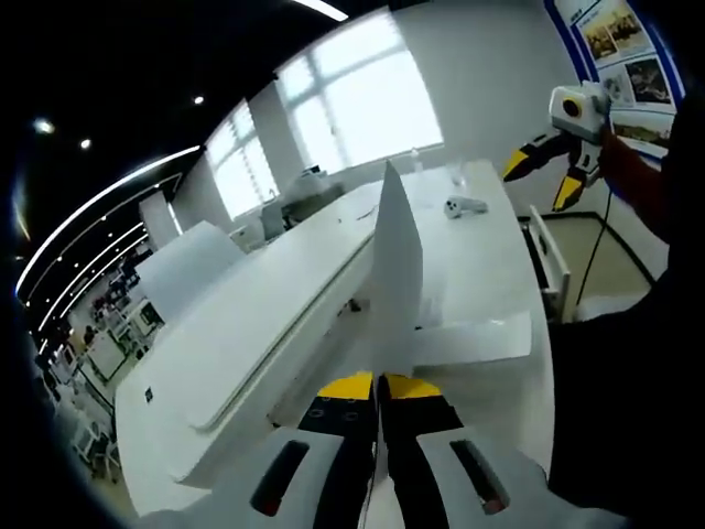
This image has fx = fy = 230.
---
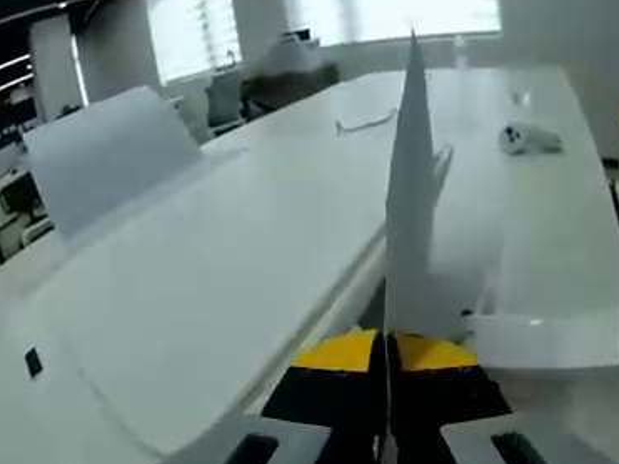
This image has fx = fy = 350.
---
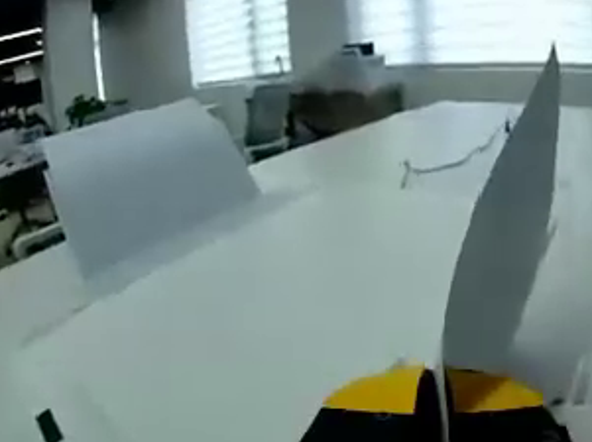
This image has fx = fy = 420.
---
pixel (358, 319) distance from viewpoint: 23.3 centimeters.
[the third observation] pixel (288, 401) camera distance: 18.4 centimeters.
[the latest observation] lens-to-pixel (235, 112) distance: 388.6 centimeters.
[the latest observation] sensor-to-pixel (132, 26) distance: 508.3 centimeters.
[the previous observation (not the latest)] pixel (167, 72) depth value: 382.7 centimeters.
